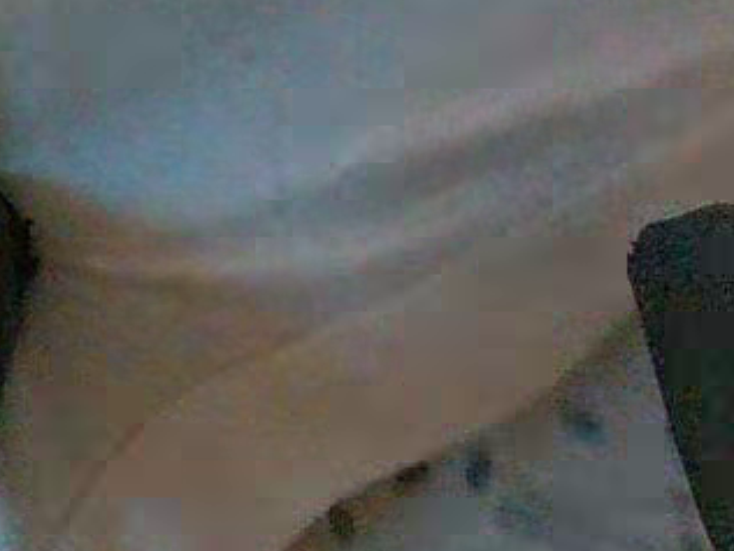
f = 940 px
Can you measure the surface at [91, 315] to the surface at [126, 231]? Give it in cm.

approx. 1.2 cm

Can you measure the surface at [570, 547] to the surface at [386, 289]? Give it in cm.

approx. 8.5 cm

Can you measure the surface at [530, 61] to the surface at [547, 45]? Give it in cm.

approx. 0.2 cm

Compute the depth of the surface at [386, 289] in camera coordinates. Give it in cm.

approx. 11.5 cm

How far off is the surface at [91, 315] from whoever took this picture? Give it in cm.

approx. 10.0 cm

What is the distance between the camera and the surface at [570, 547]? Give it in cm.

approx. 17.8 cm

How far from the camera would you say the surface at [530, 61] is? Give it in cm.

approx. 9.8 cm

